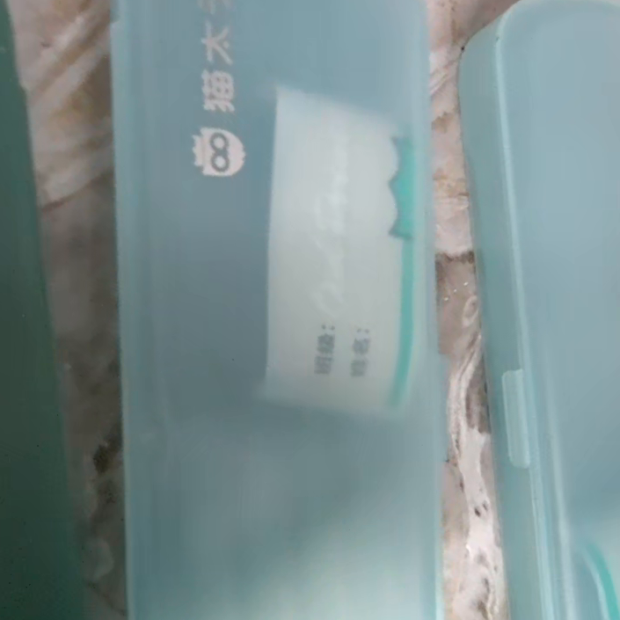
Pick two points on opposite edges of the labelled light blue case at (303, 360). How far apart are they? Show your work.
True size ≈ 7.3 cm
Opposite edges: (121, 366), (437, 356)
Size in pixels = √((437 − 121)² + (366 − 356)²) = 316 px
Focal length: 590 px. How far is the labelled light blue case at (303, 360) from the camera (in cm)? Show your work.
Depth = focal length × true size / size in pixels = 590 × 7.3 / 316 = 13.6 cm
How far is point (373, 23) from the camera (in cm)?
13.8
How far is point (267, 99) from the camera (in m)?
0.125
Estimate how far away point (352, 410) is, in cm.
13.4
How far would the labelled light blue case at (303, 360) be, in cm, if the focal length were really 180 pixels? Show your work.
Depth = focal length × true size / size in pixels = 180 × 7.3 / 316 = 4.2 cm
